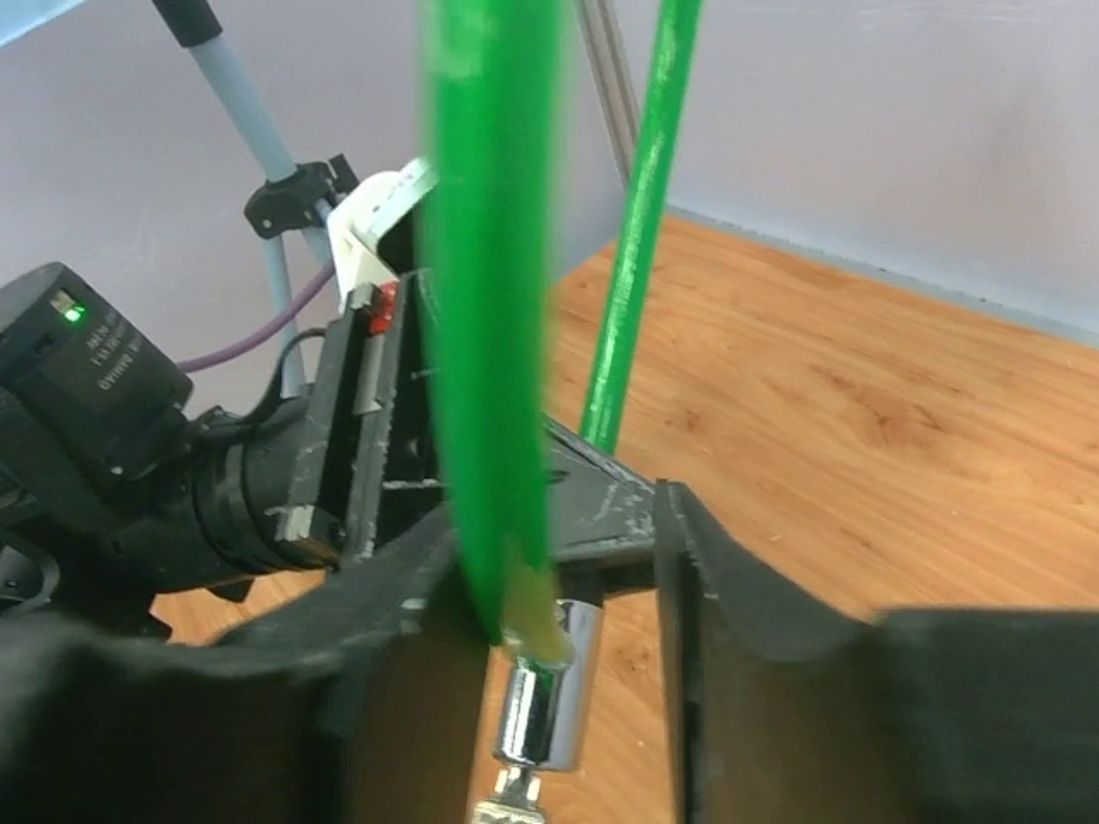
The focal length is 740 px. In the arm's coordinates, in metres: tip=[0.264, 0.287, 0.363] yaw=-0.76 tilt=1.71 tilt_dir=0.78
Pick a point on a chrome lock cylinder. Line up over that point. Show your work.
Chrome lock cylinder: pixel (548, 696)
Spot straight below the gripper: below the image
Error right in the image: about -0.022 m
Error up in the image: about -0.015 m (measured in the arm's xy plane; from this camera angle, the point appears above the landing spot)
Image right, in the arm's axes = (cos(yaw), sin(yaw)) = (cos(-0.76), sin(-0.76)) = (0.725, -0.689)
Image up, in the arm's axes = (-sin(yaw), cos(yaw)) = (0.689, 0.725)
Move = error right * image right + error up * image up = -0.022 * (0.725, -0.689) + (-0.015) * (0.689, 0.725) = (-0.026, 0.004) m
New position = tip + move = (0.264, 0.287) + (-0.026, 0.004) = (0.238, 0.291) m
Distance to move = sqrt((-0.026)^2 + 0.004^2) = 0.026 m
Lined up before moving (within 0.02 m)? 0.026 >= 0.02, so no
